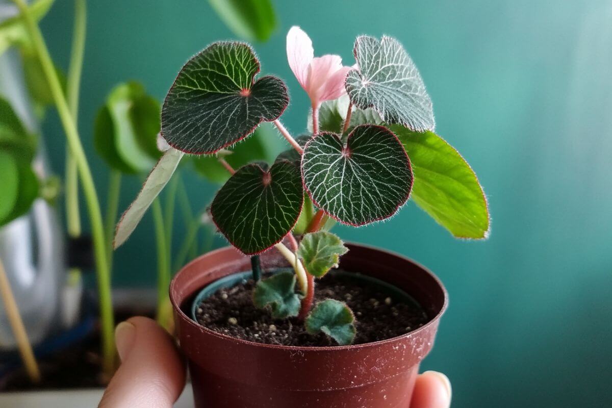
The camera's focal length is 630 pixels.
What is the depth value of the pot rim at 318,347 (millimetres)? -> 177 mm
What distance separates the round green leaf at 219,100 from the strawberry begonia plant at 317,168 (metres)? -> 0.036 m
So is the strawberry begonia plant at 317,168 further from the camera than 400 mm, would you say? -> no
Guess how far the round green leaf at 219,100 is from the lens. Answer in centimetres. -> 18.0 cm
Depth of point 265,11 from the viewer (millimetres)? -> 248 mm
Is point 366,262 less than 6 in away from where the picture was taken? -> no
